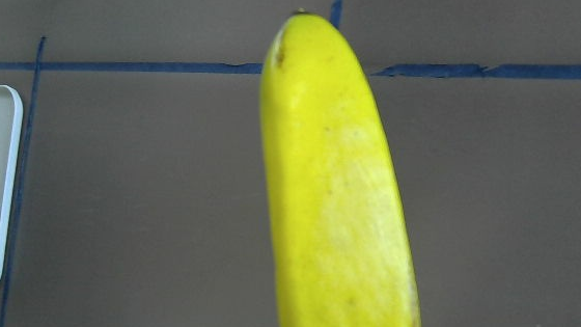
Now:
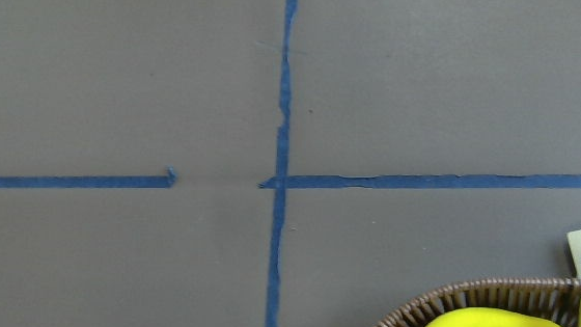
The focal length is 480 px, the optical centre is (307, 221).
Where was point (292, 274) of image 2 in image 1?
out of view
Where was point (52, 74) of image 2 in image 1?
out of view
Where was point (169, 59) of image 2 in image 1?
out of view
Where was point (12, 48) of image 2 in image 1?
out of view
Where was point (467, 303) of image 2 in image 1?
out of view
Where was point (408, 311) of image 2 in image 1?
out of view
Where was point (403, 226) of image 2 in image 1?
out of view
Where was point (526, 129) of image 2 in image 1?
out of view
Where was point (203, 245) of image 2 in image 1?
out of view
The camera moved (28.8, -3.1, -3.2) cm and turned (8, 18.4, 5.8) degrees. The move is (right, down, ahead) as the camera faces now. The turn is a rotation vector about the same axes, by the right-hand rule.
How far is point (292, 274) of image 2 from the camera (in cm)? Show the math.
In image 1: out of view, so can't triangulate
Depth ≈ 36.4 cm
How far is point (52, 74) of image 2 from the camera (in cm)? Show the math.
In image 1: out of view, so can't triangulate
Depth ≈ 42.5 cm
